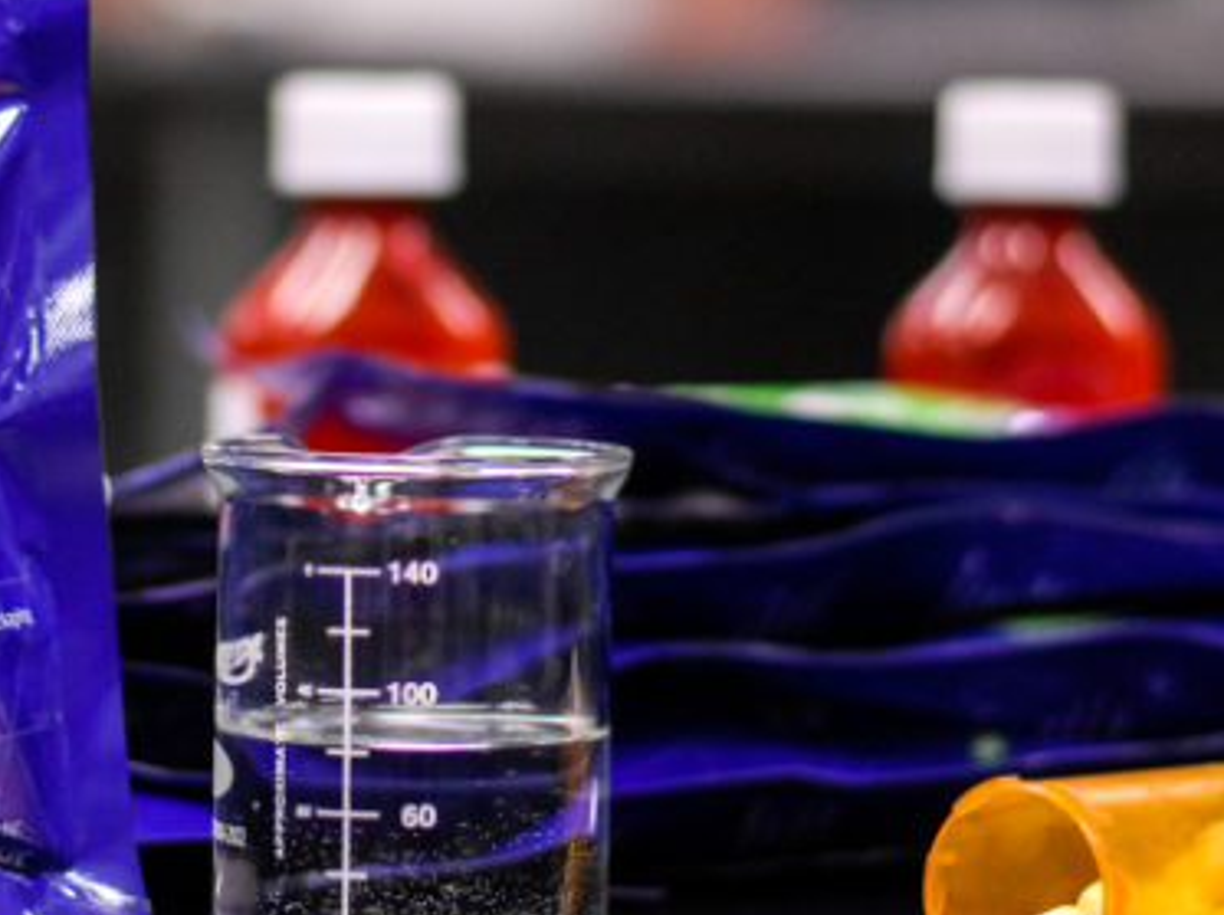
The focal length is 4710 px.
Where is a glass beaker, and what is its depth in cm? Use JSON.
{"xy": [411, 726], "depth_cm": 65.8}
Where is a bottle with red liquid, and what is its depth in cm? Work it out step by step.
Pixel: (359, 241)
Opposite edges: (260, 424), (405, 73)
Size in the image = √((405 - 260)² + (424 - 73)²) = 380 px
Physical size ≈ 7.1 cm
Distance = focal length · physical size / size in the image = 4710 · 7.1 / 380 = 88.0 cm
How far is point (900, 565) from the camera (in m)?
0.748
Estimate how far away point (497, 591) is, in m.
0.661
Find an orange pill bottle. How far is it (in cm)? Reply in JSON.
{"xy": [1209, 870], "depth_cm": 68.0}
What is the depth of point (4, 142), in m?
0.687
